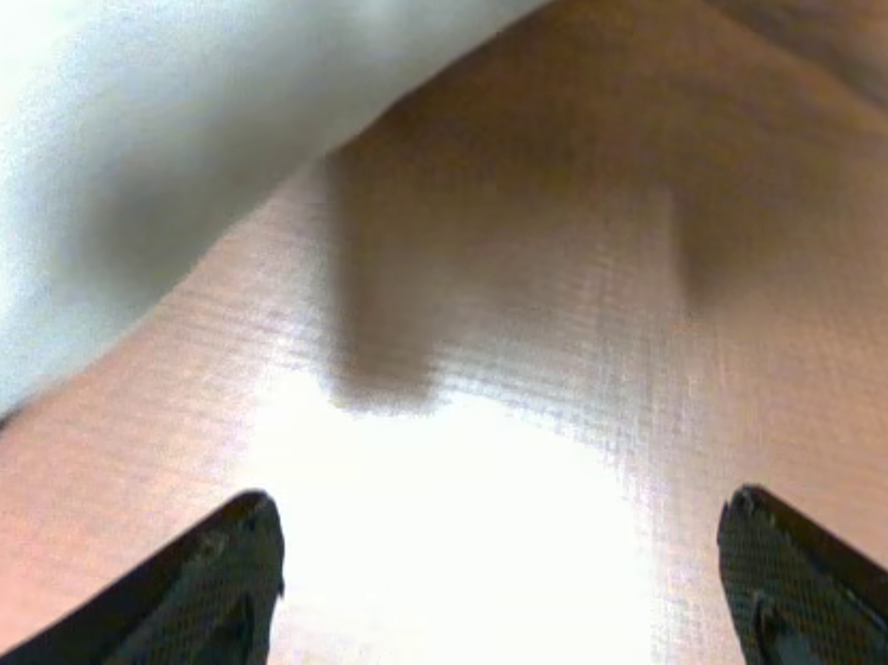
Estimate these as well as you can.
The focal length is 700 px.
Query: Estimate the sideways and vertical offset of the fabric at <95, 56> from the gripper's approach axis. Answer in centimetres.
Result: 6.8 cm left / 5.5 cm up.
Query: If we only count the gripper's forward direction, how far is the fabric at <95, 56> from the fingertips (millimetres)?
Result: 50 mm.
